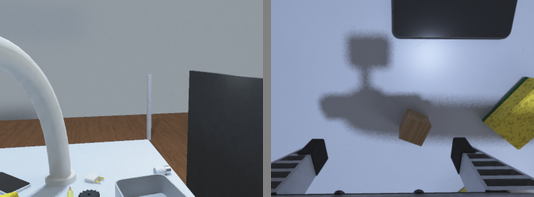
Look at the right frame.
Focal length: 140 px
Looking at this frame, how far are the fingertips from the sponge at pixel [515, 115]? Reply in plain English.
The distance from the fingertips to the sponge at pixel [515, 115] is 19.0cm.
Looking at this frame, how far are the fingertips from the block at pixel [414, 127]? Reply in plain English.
The distance from the fingertips to the block at pixel [414, 127] is 9.6cm.
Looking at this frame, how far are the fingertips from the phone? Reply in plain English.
The distance from the fingertips to the phone is 17.9cm.
